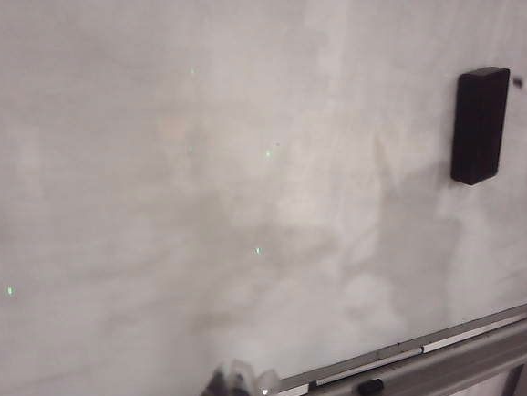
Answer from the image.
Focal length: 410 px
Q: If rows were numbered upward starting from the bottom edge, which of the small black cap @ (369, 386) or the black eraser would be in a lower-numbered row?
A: the small black cap
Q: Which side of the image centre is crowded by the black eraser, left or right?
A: right
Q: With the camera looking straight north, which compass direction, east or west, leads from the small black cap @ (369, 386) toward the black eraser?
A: east
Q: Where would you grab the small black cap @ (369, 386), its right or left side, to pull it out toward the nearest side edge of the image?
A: right
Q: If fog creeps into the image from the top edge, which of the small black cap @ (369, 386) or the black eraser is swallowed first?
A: the black eraser
